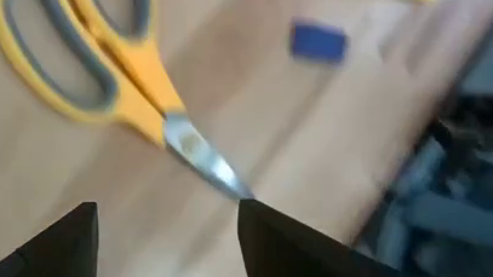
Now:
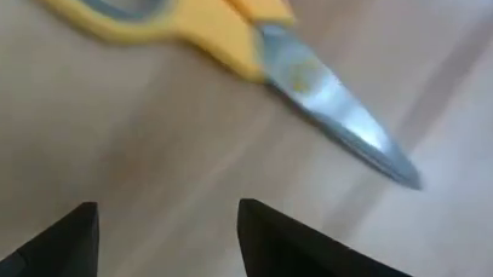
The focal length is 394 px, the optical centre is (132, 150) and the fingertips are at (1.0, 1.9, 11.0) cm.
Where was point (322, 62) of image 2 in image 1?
[200, 133]
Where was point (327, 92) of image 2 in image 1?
[203, 149]
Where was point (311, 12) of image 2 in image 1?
[197, 104]
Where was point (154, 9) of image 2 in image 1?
[105, 103]
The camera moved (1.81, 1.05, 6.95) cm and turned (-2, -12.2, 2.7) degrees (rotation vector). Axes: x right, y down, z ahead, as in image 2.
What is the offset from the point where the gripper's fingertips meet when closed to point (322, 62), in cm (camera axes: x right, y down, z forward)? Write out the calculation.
Same point in image 1: (200, 133)
Lens distortion: small
With the camera's turn undone = (200, 133) rotated by (2, 12.2, -2.7) degrees = (290, 112)
Shift in y = 112 − 62 = 50 px
Pixels from centre = 112 − 150 = -38 px
Depth = (focal length × move down − pixels from centre × move ahead) ÷ shift = (394 × 1.05 − (-38) × 6.95) ÷ 50 = (413.7 − (-264.1)) ÷ 50 = 677.8 ÷ 50 = 13.6 cm
Right of the camera = (x − centre x) × depth ÷ focal length = (322 − 132) × 13.6 ÷ 394 = 6.6 cm
Down from the camera = (y − centre y) × depth ÷ focal length = (62 − 150) × 13.6 ÷ 394 = -3.0 cm
Offset = (right, down, depth) − fingertips = (6.6, -3.0, 13.6) − (1.0, 1.9, 11.0) = (5.6, -4.9, 2.6) cm
If I closed now, would that point be between the fingertips? no
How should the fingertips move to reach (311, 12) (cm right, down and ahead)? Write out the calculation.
Same point in image 1: (197, 104)
Lens distortion: small
With the camera's turn undone = (197, 104) rotated by (2, 12.2, -2.7) degrees = (285, 81)
Shift in y = 81 − 12 = 69 px
Pixels from centre = 81 − 150 = -69 px
Depth = (focal length × move down − pixels from centre × move ahead) ÷ shift = (394 × 1.05 − (-69) × 6.95) ÷ 69 = (413.7 − (-479.55)) ÷ 69 = 893.25 ÷ 69 = 12.9 cm
Right of the camera = (x − centre x) × depth ÷ focal length = (311 − 132) × 12.9 ÷ 394 = 5.9 cm
Down from the camera = (y − centre y) × depth ÷ focal length = (12 − 150) × 12.9 ÷ 394 = -4.5 cm
Offset = (right, down, depth) − fingertips = (5.9, -4.5, 12.9) − (1.0, 1.9, 11.0) = (4.9, -6.4, 1.9) cm
If I closed now, would that point be between the fingertips? no
